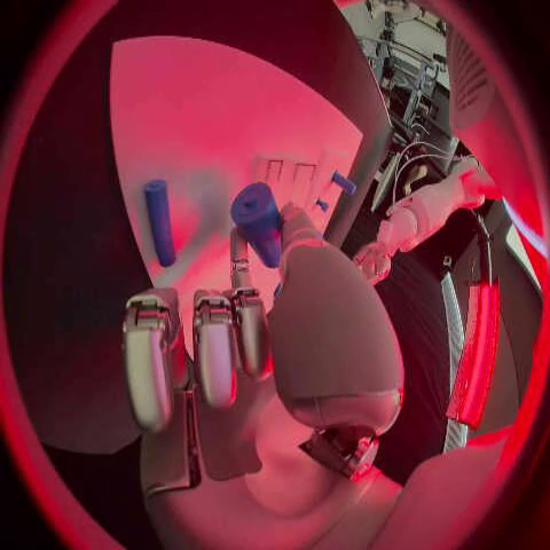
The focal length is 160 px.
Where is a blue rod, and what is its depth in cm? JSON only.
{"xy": [159, 221], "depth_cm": 8.0}
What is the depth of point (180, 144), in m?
0.075
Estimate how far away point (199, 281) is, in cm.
15.7
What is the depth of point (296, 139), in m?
0.141
